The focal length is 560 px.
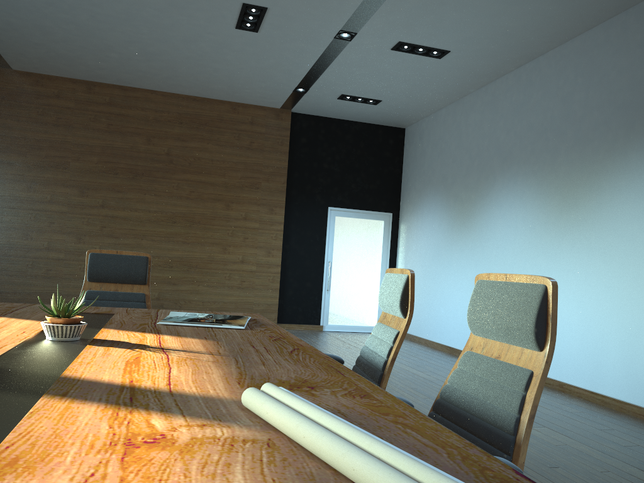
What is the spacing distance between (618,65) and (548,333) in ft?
15.9

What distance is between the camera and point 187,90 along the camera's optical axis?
8664mm

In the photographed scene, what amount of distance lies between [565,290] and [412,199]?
13.6 feet

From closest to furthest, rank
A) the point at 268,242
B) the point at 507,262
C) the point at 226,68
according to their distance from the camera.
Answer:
the point at 507,262
the point at 226,68
the point at 268,242

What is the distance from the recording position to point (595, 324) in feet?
17.5

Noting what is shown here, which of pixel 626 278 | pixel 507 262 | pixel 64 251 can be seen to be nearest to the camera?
pixel 626 278

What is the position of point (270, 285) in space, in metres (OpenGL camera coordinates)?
(-0.86, -0.30, -9.34)

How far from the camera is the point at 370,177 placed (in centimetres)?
989

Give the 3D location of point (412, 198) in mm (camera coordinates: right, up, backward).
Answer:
(1559, 1181, -9560)

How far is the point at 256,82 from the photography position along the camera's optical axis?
26.5ft

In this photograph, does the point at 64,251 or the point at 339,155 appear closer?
the point at 64,251

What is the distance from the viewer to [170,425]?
1.01 meters

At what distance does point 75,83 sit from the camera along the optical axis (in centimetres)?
847

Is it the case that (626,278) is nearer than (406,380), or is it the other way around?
(626,278)

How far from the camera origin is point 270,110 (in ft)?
30.5

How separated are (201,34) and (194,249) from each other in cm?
355

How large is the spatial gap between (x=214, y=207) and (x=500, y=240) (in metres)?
4.55

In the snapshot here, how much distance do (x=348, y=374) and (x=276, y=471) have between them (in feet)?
2.67

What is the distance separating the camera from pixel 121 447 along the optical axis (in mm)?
880

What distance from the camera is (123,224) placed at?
869cm

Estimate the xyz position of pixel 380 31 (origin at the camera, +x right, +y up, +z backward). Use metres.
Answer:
(0.63, 2.57, -6.08)

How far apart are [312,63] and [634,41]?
368cm

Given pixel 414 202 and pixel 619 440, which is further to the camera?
pixel 414 202
